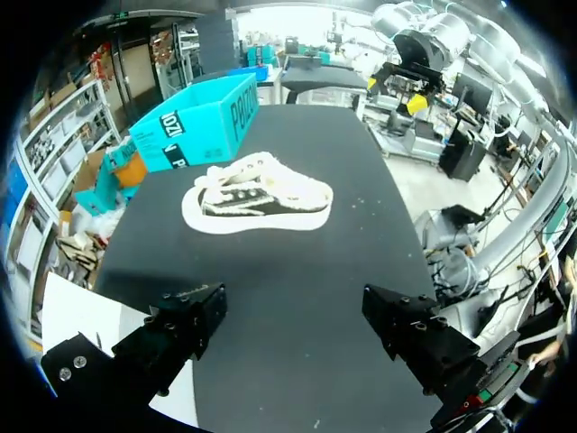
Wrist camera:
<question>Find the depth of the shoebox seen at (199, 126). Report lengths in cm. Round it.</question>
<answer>Its depth is about 34 cm.</answer>
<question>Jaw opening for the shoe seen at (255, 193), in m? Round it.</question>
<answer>0.12 m wide.</answer>
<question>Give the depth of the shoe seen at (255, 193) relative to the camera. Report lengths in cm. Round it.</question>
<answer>Around 25 cm.</answer>
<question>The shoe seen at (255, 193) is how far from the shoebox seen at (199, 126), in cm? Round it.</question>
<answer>About 25 cm.</answer>
